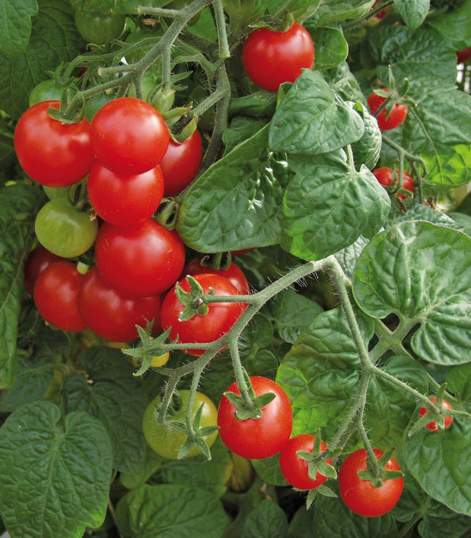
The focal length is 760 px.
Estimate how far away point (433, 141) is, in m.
0.339
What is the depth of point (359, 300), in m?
0.270
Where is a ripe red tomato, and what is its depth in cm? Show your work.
Location: (139, 257)
Endpoints: (95, 252), (183, 263)
Size in pixels = √((183 - 95)² + (263 - 252)²) = 89 px
Actual size ≈ 3.0 cm
Distance = focal length · actual size / size in pixels = 760 · 3.0 / 89 = 25.6 cm
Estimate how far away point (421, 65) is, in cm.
36.9
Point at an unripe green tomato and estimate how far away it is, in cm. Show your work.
Location: (170, 434)
Endpoints: (146, 440), (215, 408)
Size in pixels = √((215 - 146)² + (440 - 408)²) = 76 px
Actual size ≈ 2.8 cm
Distance = focal length · actual size / size in pixels = 760 · 2.8 / 76 = 28.0 cm
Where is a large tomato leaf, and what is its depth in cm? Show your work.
Location: (237, 200)
Endpoints: (195, 249), (274, 155)
Size in pixels = √((274 - 195)² + (249 - 155)²) = 123 px
Actual size ≈ 4.2 cm
Distance = focal length · actual size / size in pixels = 760 · 4.2 / 123 = 26.0 cm
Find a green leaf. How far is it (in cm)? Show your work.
Location: (322, 373)
Endpoints: (307, 432), (339, 307)
Size in pixels = √((339 - 307)² + (432 - 307)²) = 129 px
Actual size ≈ 4.6 cm
Distance = focal length · actual size / size in pixels = 760 · 4.6 / 129 = 27.1 cm
